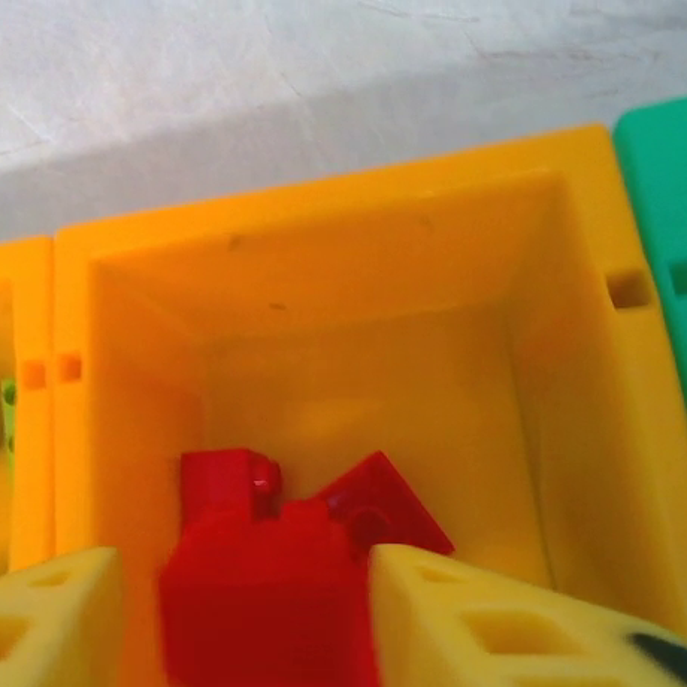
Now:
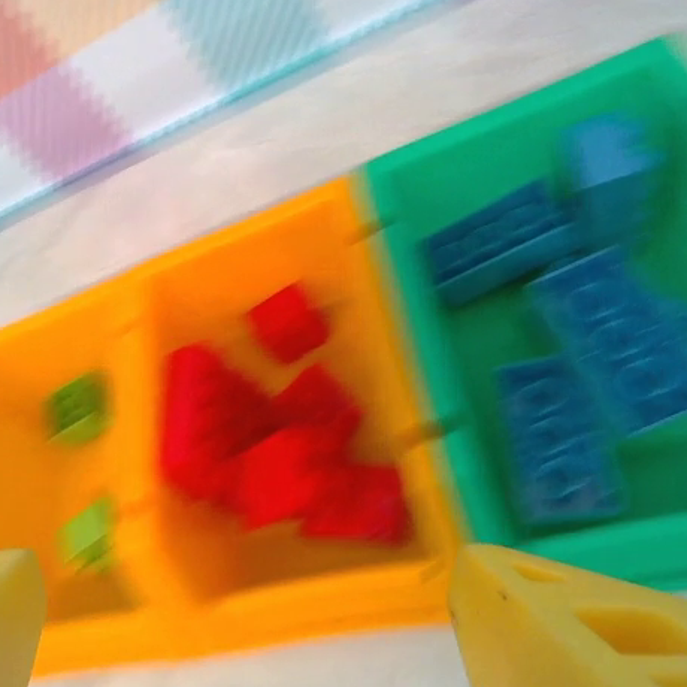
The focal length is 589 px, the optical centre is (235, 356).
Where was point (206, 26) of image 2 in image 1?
out of view
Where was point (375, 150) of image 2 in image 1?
[508, 35]
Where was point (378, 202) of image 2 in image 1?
out of view
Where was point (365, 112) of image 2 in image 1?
out of view
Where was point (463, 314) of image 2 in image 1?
hidden
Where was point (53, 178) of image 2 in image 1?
out of view
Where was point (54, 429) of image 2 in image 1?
out of view
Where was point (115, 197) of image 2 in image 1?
[16, 21]
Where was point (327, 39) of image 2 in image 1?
out of view
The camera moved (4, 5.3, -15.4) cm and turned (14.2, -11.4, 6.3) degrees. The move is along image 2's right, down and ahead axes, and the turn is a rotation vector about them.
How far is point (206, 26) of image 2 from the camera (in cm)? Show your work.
Same point in image 1: out of view, so can't triangulate
Depth by eye ≈ 40.9 cm
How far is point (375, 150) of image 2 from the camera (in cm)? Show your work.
Same point in image 1: (508, 35)
Lens distortion: small
Corrected for the turn = (508, 35) rotated by (-14.2, 11.4, -6.3) degrees = (596, 148)
Shift in x = 596 - 375 = 221 px
Pixels from centre = 596 - 235 = 361 px
Depth = (focal length * move right - pixels from centre * move ahead) / shift = (589 * 4 - 361 * (-15.4)) / 221 = (2356 - (-5559.4)) / 221 = 7915.4 / 221 = 35.8 cm
